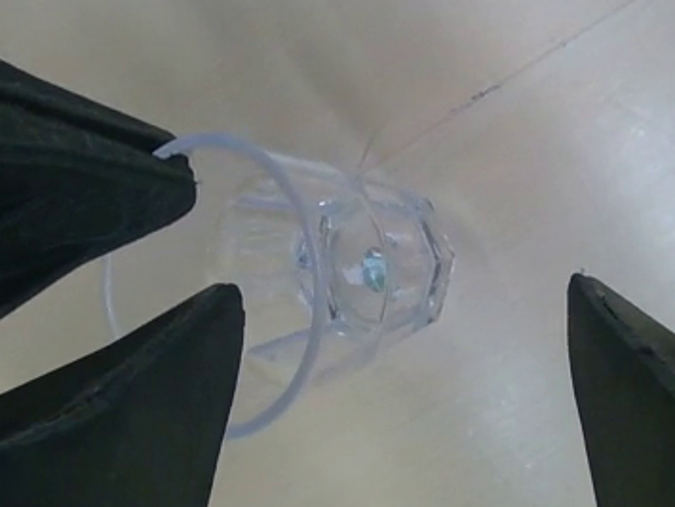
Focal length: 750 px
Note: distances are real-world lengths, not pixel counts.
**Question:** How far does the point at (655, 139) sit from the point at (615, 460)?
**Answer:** 185 mm.

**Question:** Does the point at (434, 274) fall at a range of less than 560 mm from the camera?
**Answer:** Yes.

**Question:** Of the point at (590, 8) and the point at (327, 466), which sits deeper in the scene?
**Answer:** The point at (327, 466).

